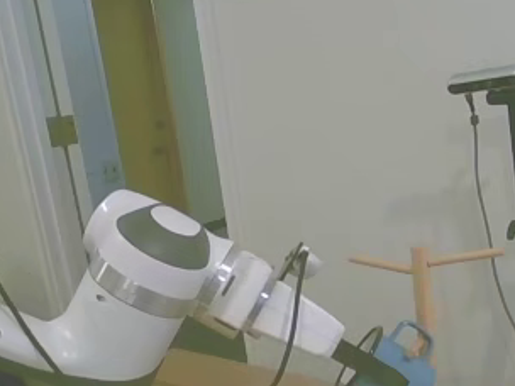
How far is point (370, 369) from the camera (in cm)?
67.3
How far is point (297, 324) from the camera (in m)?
0.584
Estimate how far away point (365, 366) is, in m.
0.672
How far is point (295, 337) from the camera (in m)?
0.583
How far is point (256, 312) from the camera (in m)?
0.596
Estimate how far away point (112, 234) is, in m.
0.554
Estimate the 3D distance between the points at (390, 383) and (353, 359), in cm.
4.8
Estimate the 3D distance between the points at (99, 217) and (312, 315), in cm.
22.1
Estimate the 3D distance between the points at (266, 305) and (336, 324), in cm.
6.3
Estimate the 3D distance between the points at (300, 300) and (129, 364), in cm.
15.7
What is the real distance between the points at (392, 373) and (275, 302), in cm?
16.7
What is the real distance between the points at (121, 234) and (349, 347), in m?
0.257
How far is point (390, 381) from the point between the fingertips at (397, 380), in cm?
1.3
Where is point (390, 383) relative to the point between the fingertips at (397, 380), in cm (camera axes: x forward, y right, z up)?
-0.9, -0.9, -0.2
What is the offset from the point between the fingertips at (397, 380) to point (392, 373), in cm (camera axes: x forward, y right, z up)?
-0.9, -0.7, 0.8
